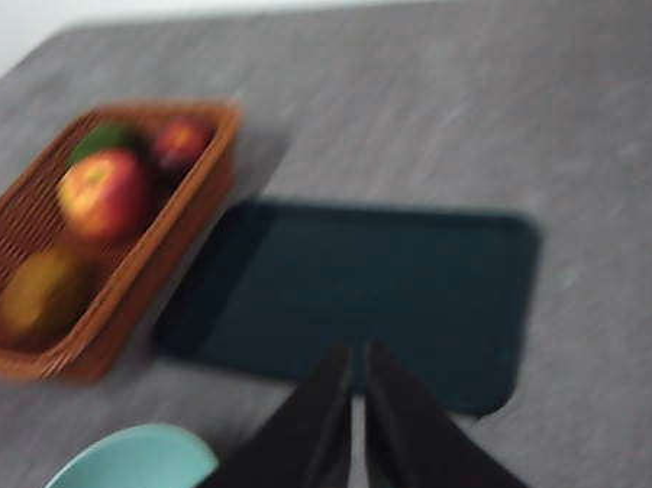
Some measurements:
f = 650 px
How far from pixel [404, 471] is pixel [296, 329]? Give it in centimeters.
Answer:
Around 38.7 centimeters.
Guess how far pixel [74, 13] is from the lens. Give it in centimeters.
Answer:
Around 98.3 centimeters.
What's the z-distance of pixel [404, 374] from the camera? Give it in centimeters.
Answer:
Around 10.9 centimeters.
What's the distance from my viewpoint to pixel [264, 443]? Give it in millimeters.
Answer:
Around 87 millimeters.
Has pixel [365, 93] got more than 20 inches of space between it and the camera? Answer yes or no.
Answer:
Yes.
